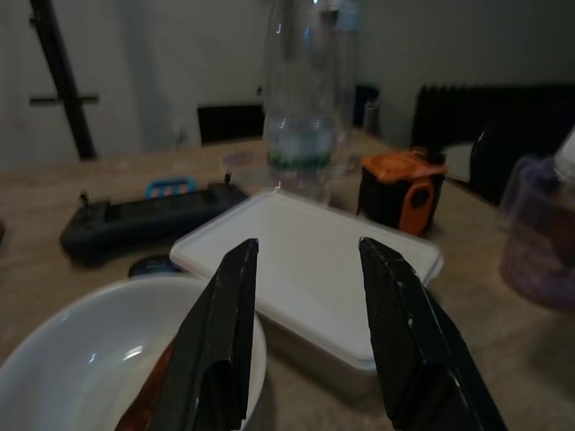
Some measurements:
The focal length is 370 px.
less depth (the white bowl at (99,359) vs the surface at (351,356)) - The surface at (351,356).
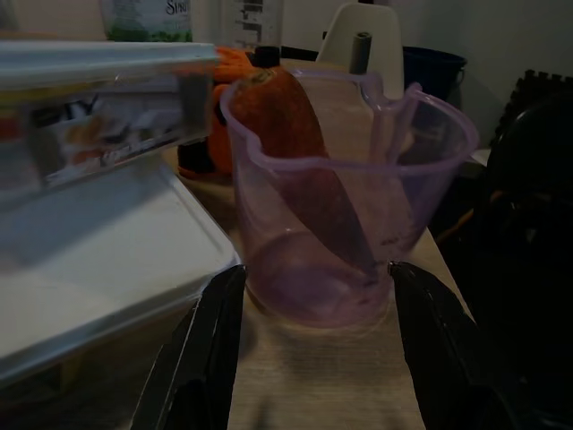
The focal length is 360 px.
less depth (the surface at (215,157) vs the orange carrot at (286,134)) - The orange carrot at (286,134).
